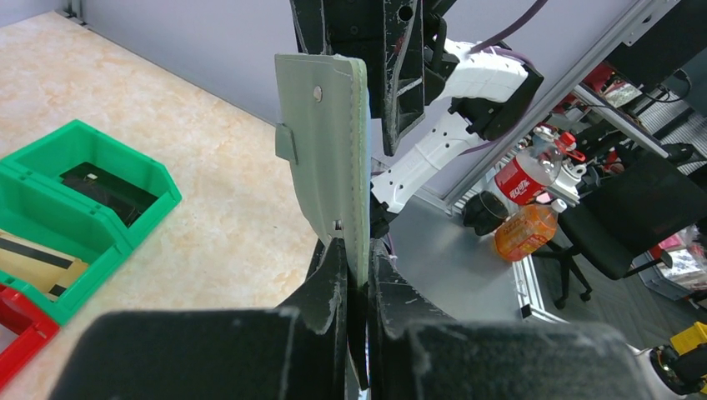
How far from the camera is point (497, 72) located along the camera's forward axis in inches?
17.97

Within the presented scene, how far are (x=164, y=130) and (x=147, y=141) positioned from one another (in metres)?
0.05

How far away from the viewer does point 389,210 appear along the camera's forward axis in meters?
0.63

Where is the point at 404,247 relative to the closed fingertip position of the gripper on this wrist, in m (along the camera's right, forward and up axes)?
(0.102, 0.665, -0.089)

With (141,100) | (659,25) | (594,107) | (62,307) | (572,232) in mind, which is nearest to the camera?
(62,307)

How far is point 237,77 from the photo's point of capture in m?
0.87

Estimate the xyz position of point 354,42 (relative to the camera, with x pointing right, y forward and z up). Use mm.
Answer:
(-3, 226, 100)

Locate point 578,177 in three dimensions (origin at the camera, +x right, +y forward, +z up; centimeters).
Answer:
(84.7, 138.3, 8.6)

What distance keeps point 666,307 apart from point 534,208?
3566 millimetres

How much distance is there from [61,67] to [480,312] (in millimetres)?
982

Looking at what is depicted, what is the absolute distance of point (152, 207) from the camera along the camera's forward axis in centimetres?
53.4

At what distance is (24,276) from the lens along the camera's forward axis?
1.420ft

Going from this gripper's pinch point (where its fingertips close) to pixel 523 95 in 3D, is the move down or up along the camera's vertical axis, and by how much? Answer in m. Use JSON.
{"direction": "up", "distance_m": 0.168}

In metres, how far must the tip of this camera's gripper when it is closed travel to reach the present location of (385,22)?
0.14

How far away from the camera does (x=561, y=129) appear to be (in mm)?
1002

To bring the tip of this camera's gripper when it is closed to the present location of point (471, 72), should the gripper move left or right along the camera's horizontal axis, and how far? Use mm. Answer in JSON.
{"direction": "right", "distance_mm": 132}

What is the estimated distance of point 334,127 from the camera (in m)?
0.12

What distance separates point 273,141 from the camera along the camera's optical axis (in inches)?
32.81

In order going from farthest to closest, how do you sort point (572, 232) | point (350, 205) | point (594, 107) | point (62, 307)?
1. point (572, 232)
2. point (594, 107)
3. point (62, 307)
4. point (350, 205)

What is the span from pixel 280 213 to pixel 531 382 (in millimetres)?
698

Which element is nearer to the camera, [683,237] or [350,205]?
[350,205]

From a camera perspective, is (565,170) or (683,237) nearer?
(565,170)

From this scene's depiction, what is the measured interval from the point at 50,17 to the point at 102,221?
1.935 feet

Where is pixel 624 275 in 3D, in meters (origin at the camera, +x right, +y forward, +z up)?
(1.664, 2.232, -0.472)

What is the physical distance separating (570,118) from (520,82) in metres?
0.62

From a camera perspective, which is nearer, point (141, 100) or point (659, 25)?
point (141, 100)

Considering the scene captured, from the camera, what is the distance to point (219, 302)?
54.1cm
